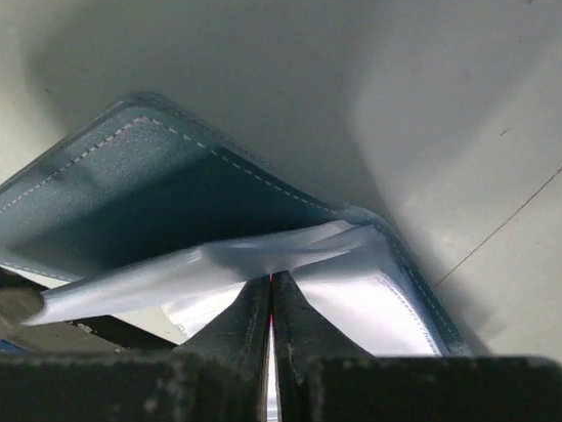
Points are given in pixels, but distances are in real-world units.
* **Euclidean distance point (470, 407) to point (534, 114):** 8.6cm
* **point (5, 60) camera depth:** 12.8cm
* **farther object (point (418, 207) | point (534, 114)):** point (418, 207)
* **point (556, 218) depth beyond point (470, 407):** 8.0cm
